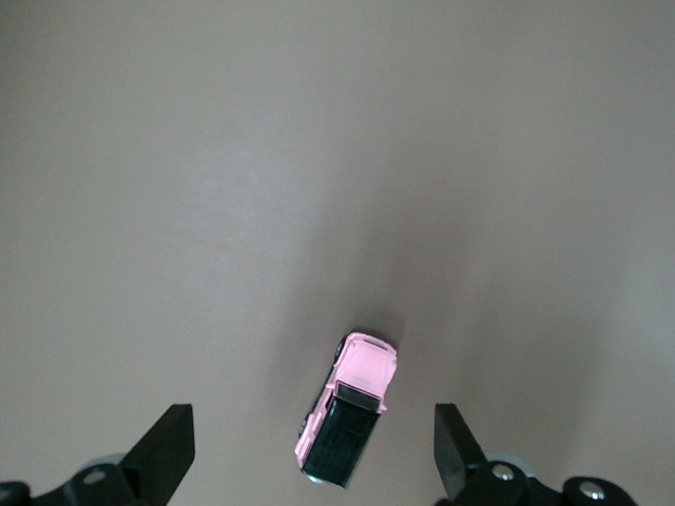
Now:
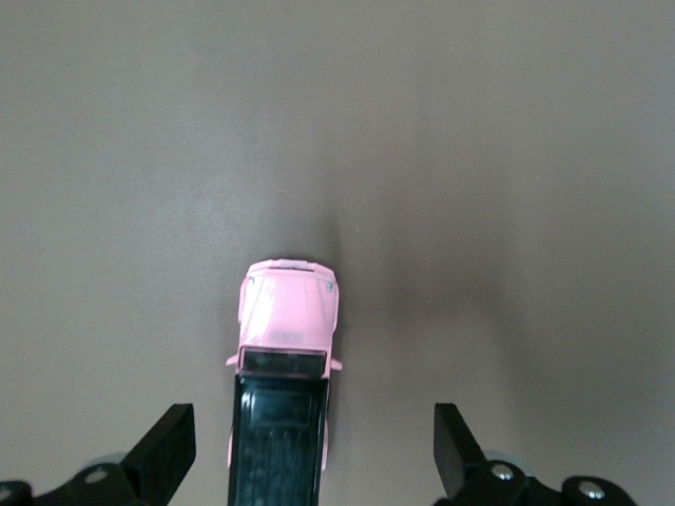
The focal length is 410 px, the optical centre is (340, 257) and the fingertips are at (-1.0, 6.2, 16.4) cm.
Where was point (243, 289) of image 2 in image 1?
[345, 347]
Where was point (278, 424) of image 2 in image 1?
[345, 429]
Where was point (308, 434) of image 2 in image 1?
[360, 441]
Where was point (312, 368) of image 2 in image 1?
[371, 405]
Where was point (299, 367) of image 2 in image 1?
[364, 402]
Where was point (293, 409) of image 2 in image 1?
[356, 424]
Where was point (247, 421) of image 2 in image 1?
[329, 422]
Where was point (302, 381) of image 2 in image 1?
[365, 410]
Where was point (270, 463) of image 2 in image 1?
[333, 449]
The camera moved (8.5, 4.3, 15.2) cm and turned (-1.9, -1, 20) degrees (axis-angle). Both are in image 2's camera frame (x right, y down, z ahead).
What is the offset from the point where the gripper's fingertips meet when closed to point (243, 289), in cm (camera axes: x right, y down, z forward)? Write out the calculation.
In image 1: (345, 347)
Lens distortion: small
With the camera's turn undone = (345, 347) rotated by (1.9, 1, -20) degrees = (380, 325)
Disparity in x = 380 - 243 = 137 px
Pixels from centre = 380 - 340 = 40 px
Depth = (focal length × move right - pixels from centre × move ahead) / disparity = (410 × 8.5 - 40 × 15.2) / 137 = (3485 - 608) / 137 = 2877 / 137 = 21.0 cm
Right of the camera = (x - centre x) × depth / focal length = (243 - 340) × 21.0 / 410 = -5.0 cm
Down from the camera = (y - centre y) × depth / focal length = (289 - 257) × 21.0 / 410 = 1.6 cm
Offset = (right, down, depth) - fingertips = (-5.0, 1.6, 21.0) - (-1.0, 6.2, 16.4) = (-4.0, -4.6, 4.6) cm
Between the fingers? no
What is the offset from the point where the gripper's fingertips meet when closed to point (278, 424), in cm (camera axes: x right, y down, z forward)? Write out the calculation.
In image 1: (345, 429)
Lens distortion: small
With the camera's turn undone = (345, 429) rotated by (1.9, 1, -20) degrees = (407, 401)
Disparity in x = 407 - 278 = 129 px
Pixels from centre = 407 - 340 = 67 px
Depth = (focal length × move right - pixels from centre × move ahead) / disparity = (410 × 8.5 - 67 × 15.2) / 129 = (3485 - 1018.4) / 129 = 2466.6 / 129 = 19.1 cm
Right of the camera = (x - centre x) × depth / focal length = (278 - 340) × 19.1 / 410 = -2.9 cm
Down from the camera = (y - centre y) × depth / focal length = (424 - 257) × 19.1 / 410 = 7.8 cm
Offset = (right, down, depth) - fingertips = (-2.9, 7.8, 19.1) - (-1.0, 6.2, 16.4) = (-1.9, 1.6, 2.7) cm
Between the fingers? no
